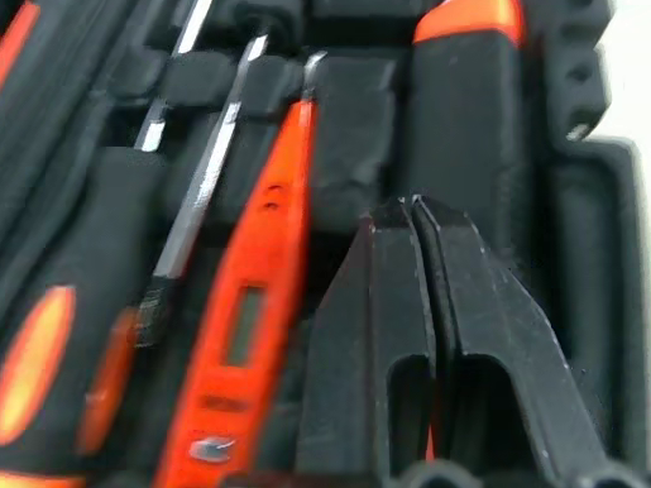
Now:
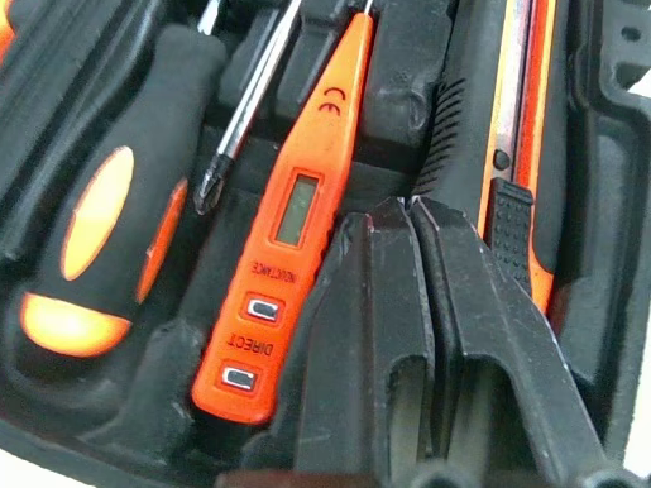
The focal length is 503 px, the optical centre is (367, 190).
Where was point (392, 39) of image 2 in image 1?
[331, 125]
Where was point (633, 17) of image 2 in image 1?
[578, 58]
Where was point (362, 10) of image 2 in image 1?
[298, 99]
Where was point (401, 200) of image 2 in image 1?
on the gripper
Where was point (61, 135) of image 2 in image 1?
[0, 281]
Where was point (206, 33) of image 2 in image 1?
[144, 149]
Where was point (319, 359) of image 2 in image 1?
on the gripper
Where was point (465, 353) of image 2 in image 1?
on the gripper
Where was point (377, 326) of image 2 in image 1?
on the gripper
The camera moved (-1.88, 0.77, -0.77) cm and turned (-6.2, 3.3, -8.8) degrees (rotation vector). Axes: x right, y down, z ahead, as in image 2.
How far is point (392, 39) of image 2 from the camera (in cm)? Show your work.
Match in image 1: (331, 125)
Lens distortion: small
Without the rotation = (331, 125) rotated by (6.2, -3.3, 8.8) degrees = (316, 61)
Parallax in x = 316 - 392 = -76 px
Pixels from centre = 316 - 367 = -51 px
Depth = (focal length * move right - pixels from centre * move ahead) / parallax = (503 * (-1.88) - (-51) * (-0.77)) / (-76) = (-945.64 - 39.27) / (-76) = -984.91 / (-76) = 13.0 cm
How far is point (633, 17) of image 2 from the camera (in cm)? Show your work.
Match in image 1: (578, 58)
Lens distortion: small
Without the rotation = (578, 58) rotated by (6.2, -3.3, 8.8) degrees = (573, 34)
Parallax in x = 573 - 633 = -60 px
Pixels from centre = 573 - 367 = 206 px
Depth = (focal length * move right - pixels from centre * move ahead) / parallax = (503 * (-1.88) - 206 * (-0.77)) / (-60) = (-945.64 - (-158.62)) / (-60) = -787.02 / (-60) = 13.1 cm
